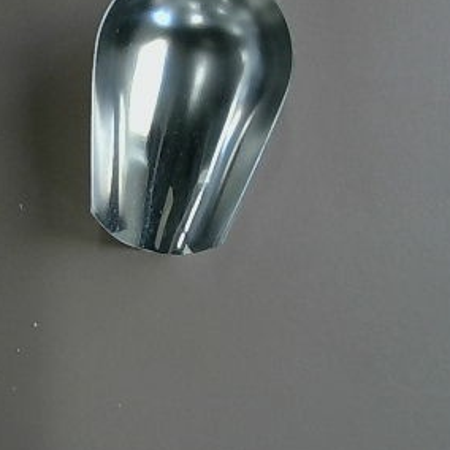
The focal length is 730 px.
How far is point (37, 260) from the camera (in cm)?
39.2
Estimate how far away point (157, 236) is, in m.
0.382
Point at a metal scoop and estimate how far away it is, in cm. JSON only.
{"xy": [195, 43], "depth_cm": 37.4}
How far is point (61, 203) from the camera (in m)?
0.393
